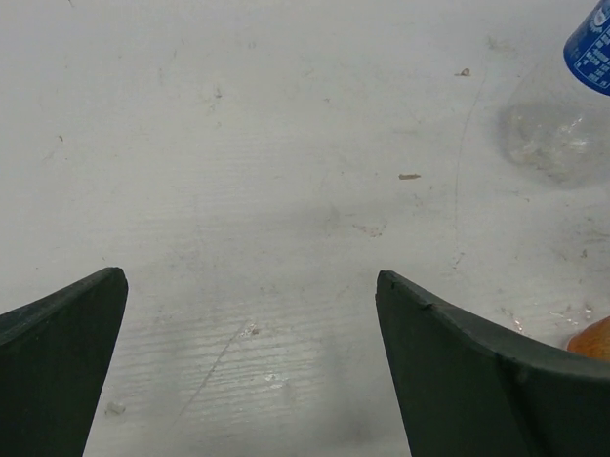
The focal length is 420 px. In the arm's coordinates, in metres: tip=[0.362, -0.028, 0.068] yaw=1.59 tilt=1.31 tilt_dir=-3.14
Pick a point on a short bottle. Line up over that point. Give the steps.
Short bottle: pixel (598, 93)
Going straight down, the gripper lands at: (248, 317)
Gap right in the picture ≈ 0.154 m
Gap up in the picture ≈ 0.088 m
Picture right, in the arm's axes = (cos(yaw), sin(yaw)) = (cos(1.59), sin(1.59)) = (-0.019, 1.000)
Picture up, in the arm's axes = (-sin(yaw), cos(yaw)) = (-1.000, -0.019)
Move = gap right × picture right + gap up × picture up = 0.154 × (-0.019, 1.000) + 0.088 × (-1.000, -0.019) = (-0.091, 0.152) m
New position = tip + move = (0.362, -0.028) + (-0.091, 0.152) = (0.271, 0.124) m
Length of the move = √((-0.091)² + 0.152²) = 0.177 m
Lined up to begin with (within 0.02 m)? 0.177 ≥ 0.02, so no
